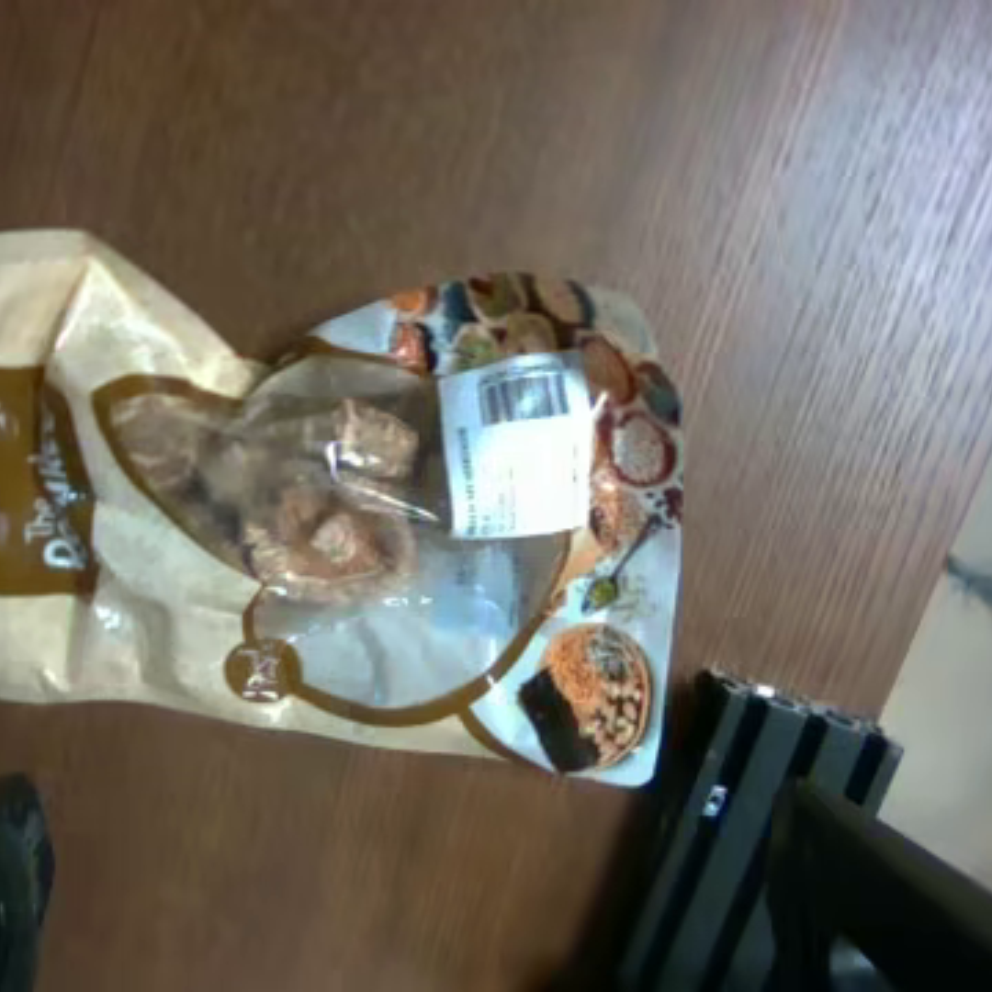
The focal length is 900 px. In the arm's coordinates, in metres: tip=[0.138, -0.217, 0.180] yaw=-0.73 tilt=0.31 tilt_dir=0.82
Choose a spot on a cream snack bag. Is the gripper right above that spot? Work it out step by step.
Cream snack bag: at (343, 546)
Spot straight below the gripper: (409, 550)
Error right in the picture ≈ -0.019 m
Error up in the picture ≈ 0.000 m
Picture right, in the arm's axes = (cos(yaw), sin(yaw)) = (cos(-0.73), sin(-0.73)) = (0.745, -0.667)
Picture up, in the arm's axes = (-sin(yaw), cos(yaw)) = (0.667, 0.745)
Move = error right × picture right + error up × picture up = -0.019 × (0.745, -0.667) + 0.000 × (0.667, 0.745) = (-0.014, 0.013) m
Goal = tip + move = (0.138, -0.217) + (-0.014, 0.013) = (0.124, -0.204) m
Length of the move = √((-0.014)² + 0.013²) = 0.019 m
Lined up (within 0.02 m)? 0.019 < 0.02, so yes
